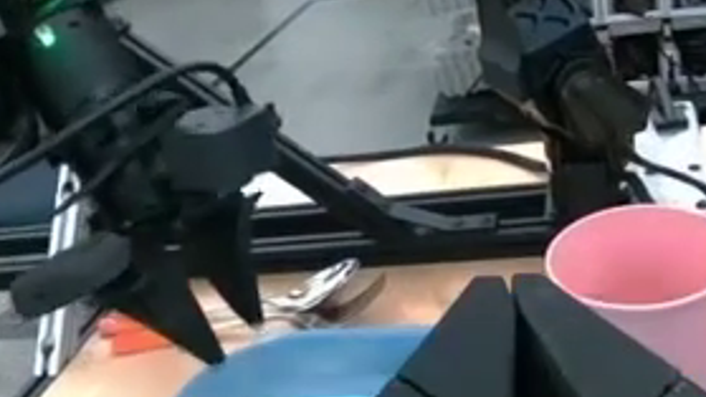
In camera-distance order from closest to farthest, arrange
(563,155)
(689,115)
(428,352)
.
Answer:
(428,352)
(563,155)
(689,115)

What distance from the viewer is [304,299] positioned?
56.7 centimetres

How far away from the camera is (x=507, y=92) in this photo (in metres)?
0.51

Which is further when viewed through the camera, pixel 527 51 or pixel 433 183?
pixel 433 183

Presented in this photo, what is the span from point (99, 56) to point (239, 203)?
0.11 meters

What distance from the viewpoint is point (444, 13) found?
2.74 metres

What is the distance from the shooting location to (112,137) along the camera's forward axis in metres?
0.43

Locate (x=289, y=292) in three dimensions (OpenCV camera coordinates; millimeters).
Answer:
(-43, 65, 582)

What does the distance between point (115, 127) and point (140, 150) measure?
0.02 m

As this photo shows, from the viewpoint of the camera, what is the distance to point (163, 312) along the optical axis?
43.8cm

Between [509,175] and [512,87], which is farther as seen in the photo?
[509,175]

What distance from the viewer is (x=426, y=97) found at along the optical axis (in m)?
2.98

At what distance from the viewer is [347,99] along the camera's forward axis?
3.14 m

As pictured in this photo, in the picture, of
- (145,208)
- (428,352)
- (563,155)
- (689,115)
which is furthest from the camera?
(689,115)

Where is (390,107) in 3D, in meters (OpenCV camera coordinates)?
(0.145, -0.334, 2.978)

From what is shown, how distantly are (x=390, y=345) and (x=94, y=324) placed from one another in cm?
24.9

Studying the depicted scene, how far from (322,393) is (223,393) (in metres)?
0.06

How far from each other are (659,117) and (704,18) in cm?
155.5

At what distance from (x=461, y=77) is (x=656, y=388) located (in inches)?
111.81

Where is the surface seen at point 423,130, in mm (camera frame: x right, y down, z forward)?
(242, -230, 2718)

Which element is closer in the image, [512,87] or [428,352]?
[428,352]

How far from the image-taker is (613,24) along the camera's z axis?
2.03 m

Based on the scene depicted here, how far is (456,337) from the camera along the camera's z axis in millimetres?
84
